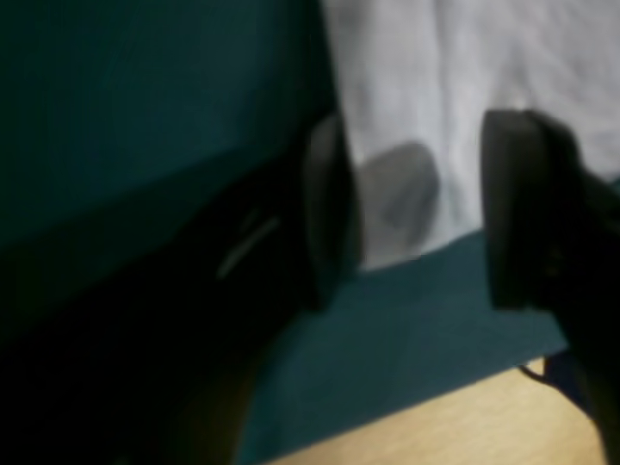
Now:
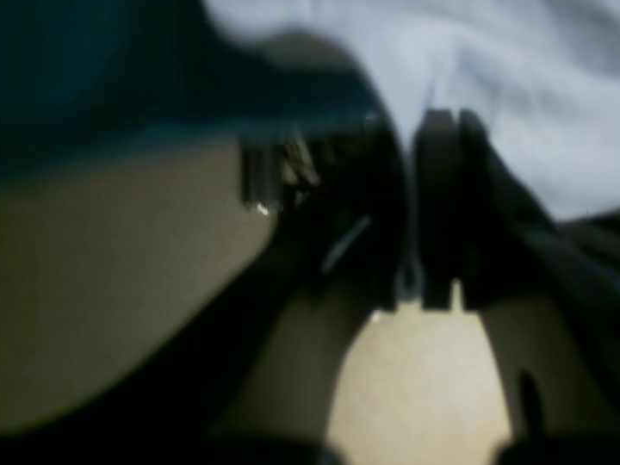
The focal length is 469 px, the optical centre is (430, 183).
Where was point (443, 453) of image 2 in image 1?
out of view
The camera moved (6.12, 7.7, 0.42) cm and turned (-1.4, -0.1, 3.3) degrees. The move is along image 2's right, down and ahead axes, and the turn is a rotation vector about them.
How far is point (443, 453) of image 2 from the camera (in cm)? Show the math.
Same point in image 1: out of view, so can't triangulate
Estimated depth: about 119.8 cm
